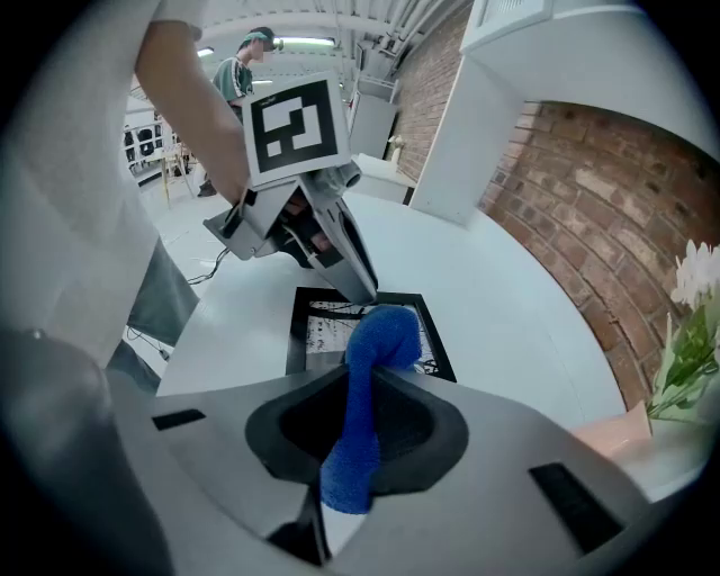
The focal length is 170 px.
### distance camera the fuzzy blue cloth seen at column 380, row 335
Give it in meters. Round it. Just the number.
0.11

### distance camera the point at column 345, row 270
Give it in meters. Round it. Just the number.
0.14

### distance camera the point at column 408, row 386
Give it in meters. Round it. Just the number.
0.08

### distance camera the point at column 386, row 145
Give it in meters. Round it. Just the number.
1.90

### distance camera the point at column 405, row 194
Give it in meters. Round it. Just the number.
1.01

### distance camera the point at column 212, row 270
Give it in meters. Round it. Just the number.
0.17

